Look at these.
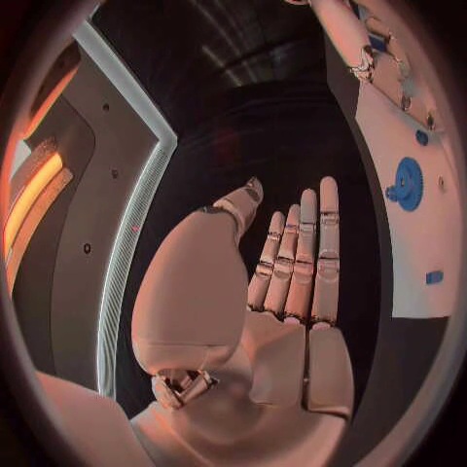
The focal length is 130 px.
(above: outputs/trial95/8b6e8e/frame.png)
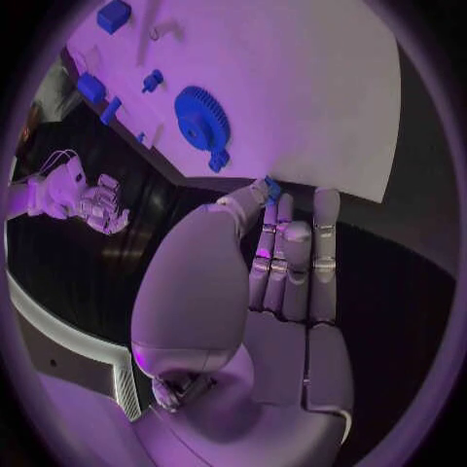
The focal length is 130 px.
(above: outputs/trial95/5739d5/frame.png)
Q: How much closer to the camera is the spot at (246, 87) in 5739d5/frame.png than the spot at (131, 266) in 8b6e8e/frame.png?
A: 100.6 cm
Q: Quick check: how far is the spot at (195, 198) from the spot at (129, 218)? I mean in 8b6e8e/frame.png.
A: 77.2 cm
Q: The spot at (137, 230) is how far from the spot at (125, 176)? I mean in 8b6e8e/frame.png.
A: 46.0 cm
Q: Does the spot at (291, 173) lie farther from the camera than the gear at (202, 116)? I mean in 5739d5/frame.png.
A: yes
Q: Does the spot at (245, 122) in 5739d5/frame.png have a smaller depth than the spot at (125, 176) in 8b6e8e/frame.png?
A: yes
